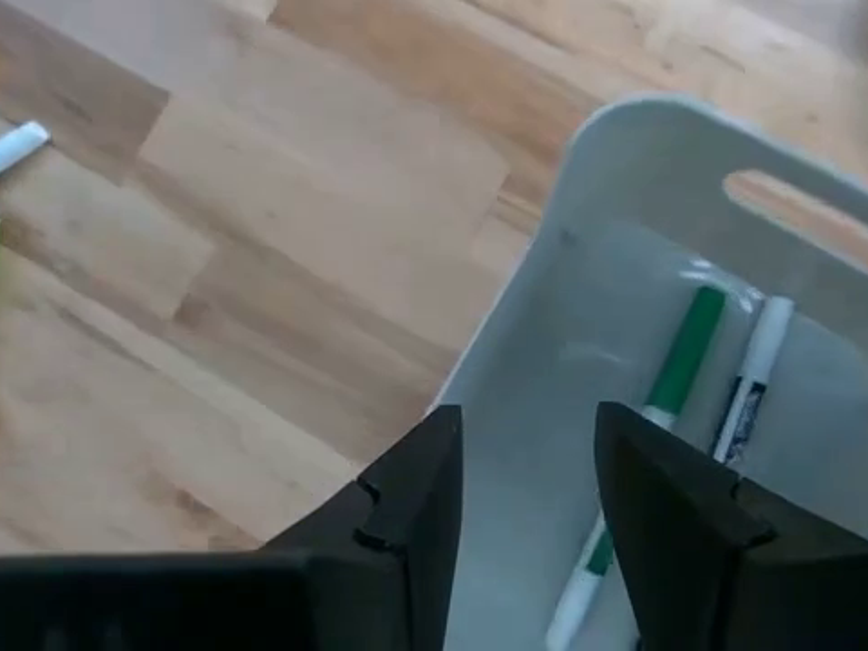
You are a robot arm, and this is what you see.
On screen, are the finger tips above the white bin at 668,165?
no

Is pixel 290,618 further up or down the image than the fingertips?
down

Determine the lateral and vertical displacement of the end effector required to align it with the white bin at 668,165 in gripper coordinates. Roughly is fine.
right 4 centimeters / up 4 centimeters

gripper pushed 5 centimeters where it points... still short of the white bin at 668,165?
yes

